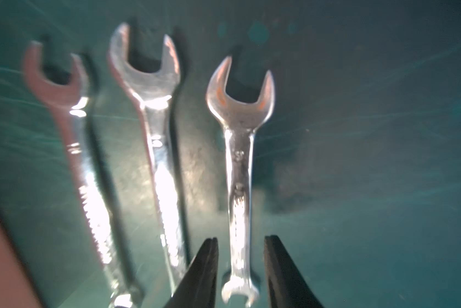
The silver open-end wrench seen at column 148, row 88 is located 8.5 cm from the end effector's fingertips.
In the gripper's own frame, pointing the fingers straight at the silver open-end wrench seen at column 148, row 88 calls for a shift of 3.8 cm left and 7.4 cm up.
